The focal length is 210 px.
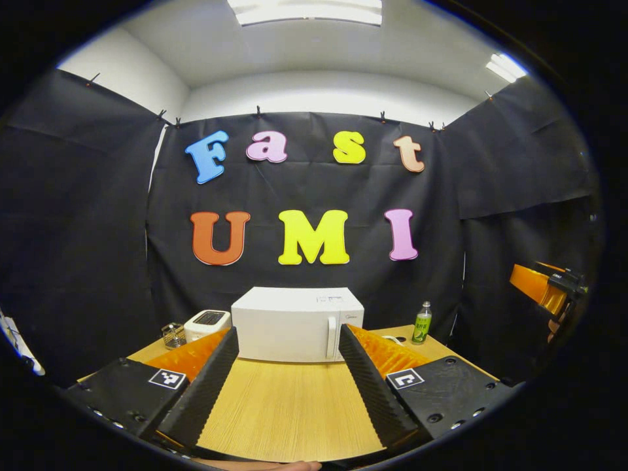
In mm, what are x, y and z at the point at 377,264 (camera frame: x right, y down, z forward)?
(304, 156, 961)

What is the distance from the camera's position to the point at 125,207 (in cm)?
69.8

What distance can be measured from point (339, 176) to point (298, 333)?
2.777 feet

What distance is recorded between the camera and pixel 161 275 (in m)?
0.85

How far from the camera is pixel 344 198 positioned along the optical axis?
1.02 m

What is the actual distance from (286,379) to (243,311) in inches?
10.23

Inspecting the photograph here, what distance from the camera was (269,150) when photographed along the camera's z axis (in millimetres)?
1011

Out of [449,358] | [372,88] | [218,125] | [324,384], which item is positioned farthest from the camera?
[372,88]

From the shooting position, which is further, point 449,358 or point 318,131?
point 318,131

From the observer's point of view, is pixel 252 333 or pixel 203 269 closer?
pixel 252 333

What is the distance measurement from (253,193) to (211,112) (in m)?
0.78

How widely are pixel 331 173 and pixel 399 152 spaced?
0.44m

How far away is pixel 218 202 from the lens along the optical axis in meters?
0.95

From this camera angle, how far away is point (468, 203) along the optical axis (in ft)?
3.00

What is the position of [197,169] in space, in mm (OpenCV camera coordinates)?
(-615, -413, 949)

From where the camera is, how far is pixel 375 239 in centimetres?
98.2

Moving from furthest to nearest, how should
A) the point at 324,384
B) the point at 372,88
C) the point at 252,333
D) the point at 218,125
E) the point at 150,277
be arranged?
the point at 372,88 > the point at 218,125 > the point at 150,277 > the point at 252,333 > the point at 324,384

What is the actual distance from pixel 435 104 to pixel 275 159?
156.6 cm

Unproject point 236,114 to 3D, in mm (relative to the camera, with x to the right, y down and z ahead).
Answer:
(-460, -862, 1037)

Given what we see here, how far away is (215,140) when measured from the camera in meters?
0.98

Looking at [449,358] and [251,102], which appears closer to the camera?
[449,358]

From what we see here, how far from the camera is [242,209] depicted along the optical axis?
95.9cm

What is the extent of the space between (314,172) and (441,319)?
1.16m
